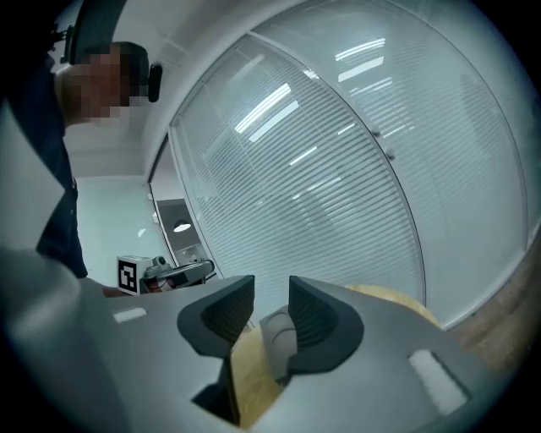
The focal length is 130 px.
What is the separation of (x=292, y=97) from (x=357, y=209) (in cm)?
58.7

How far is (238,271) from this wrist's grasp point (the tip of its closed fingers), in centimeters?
78.9

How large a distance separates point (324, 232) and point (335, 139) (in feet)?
1.290

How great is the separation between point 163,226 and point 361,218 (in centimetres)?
215.6

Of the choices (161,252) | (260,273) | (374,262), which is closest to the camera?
(374,262)

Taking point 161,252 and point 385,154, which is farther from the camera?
point 161,252

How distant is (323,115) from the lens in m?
0.442

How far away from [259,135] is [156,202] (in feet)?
6.377

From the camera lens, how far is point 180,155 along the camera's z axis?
3.084 ft

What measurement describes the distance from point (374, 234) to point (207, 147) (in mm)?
1068

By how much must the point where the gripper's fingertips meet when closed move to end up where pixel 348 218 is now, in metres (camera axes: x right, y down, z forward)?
(0.314, -0.036, 0.360)

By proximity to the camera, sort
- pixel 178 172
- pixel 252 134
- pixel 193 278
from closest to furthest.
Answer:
pixel 193 278 → pixel 252 134 → pixel 178 172

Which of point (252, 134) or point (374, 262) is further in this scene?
point (252, 134)

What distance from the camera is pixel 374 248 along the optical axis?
42.7 cm

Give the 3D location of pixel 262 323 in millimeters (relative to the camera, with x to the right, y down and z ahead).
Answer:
(-34, 395, 380)

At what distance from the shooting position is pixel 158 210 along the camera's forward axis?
1.516m

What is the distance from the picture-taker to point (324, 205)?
508 mm

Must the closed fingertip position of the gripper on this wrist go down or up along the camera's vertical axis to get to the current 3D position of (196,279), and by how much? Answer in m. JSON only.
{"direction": "down", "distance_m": 0.067}

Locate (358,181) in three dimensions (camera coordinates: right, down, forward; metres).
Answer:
(0.334, -0.127, 0.429)

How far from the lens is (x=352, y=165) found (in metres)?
0.430

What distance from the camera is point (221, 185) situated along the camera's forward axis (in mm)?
763

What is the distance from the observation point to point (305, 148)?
1.657ft

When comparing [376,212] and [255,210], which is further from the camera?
[255,210]

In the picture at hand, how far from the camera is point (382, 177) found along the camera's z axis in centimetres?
38.3

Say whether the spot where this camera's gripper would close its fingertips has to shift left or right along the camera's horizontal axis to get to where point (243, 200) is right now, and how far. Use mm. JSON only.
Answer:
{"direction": "left", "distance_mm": 148}

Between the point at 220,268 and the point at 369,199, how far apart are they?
100.4 cm

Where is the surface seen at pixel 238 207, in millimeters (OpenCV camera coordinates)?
(-190, -39, 721)
